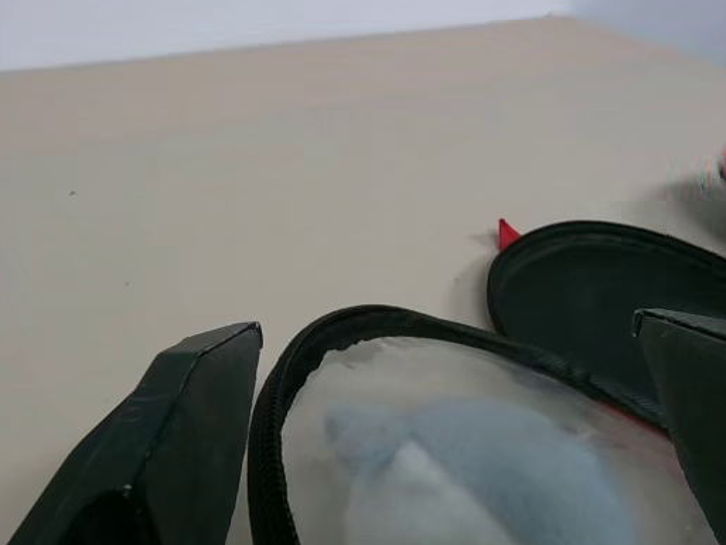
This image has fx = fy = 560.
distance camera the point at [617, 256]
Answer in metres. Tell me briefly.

The point at [617, 256] sits 0.311m from the camera.

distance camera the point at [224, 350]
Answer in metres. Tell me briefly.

The point at [224, 350] sits 0.086m from the camera.

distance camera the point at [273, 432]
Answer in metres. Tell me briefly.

The point at [273, 432] sits 0.110m from the camera.

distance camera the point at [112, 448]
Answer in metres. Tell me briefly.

The point at [112, 448] sits 0.063m from the camera.

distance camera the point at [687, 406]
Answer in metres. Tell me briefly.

The point at [687, 406] sits 0.084m from the camera.

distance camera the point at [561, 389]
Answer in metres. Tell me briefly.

The point at [561, 389] sits 0.192m from the camera.

